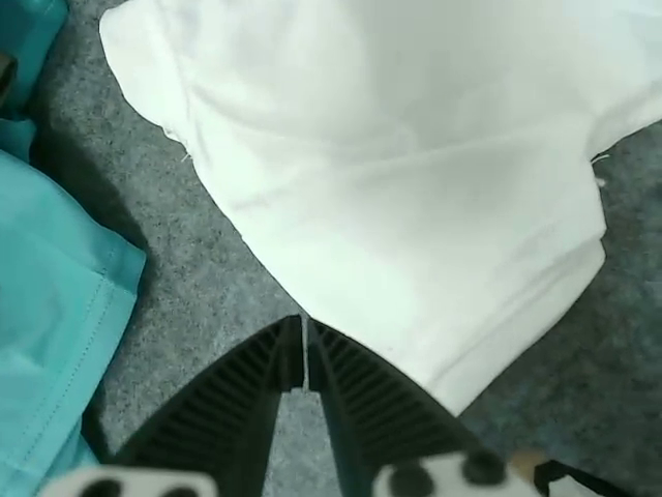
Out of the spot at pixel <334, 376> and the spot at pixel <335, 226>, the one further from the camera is the spot at pixel <335, 226>.
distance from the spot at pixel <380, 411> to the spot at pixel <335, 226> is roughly 11.7 centimetres
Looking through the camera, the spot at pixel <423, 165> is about 19.3 centimetres away.
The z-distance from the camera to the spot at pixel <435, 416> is 9.2 centimetres.
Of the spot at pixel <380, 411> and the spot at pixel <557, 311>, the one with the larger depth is the spot at pixel <557, 311>.
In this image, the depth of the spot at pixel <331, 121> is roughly 19.6 centimetres.
